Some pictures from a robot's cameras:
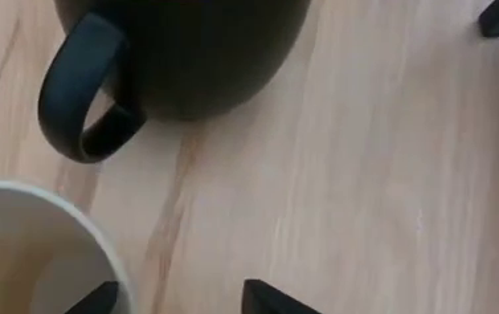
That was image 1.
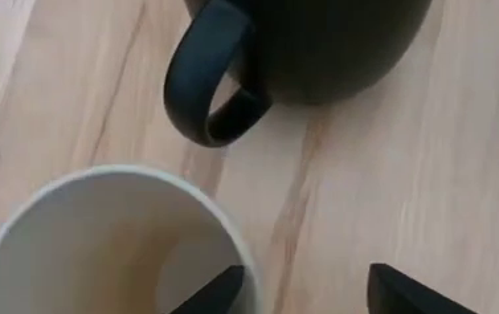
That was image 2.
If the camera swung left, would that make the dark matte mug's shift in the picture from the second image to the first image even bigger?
no
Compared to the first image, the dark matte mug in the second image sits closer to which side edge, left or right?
right
